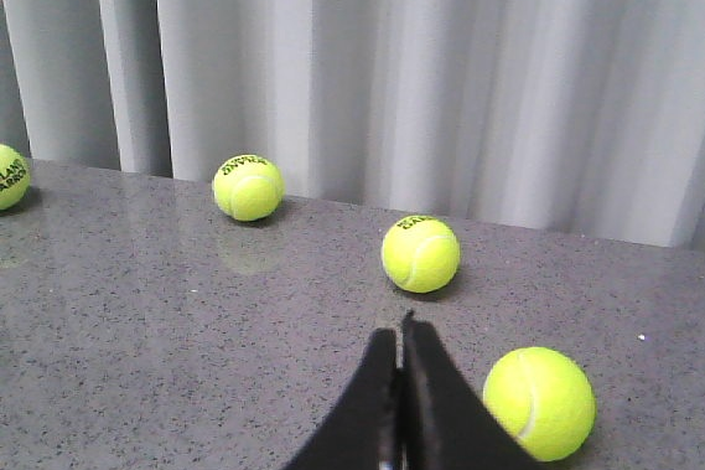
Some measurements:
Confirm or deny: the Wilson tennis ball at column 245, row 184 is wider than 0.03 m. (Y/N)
Y
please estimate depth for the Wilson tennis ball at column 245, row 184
It's roughly 58.9 cm from the lens.
